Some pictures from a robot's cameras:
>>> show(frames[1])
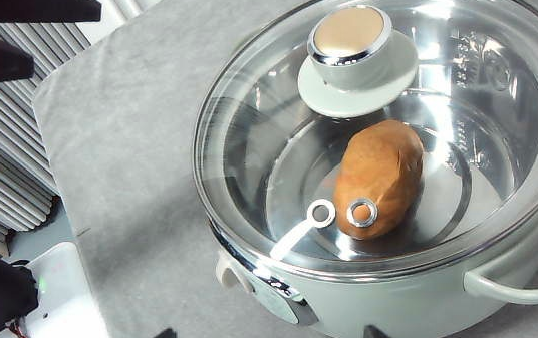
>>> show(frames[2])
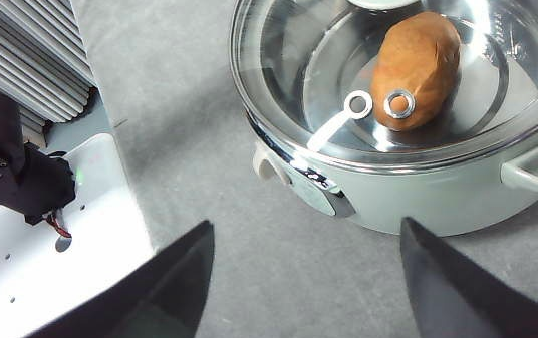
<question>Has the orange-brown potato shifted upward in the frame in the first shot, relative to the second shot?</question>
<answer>no</answer>
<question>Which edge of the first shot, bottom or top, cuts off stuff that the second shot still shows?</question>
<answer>bottom</answer>
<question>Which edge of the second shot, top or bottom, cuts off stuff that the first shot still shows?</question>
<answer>top</answer>
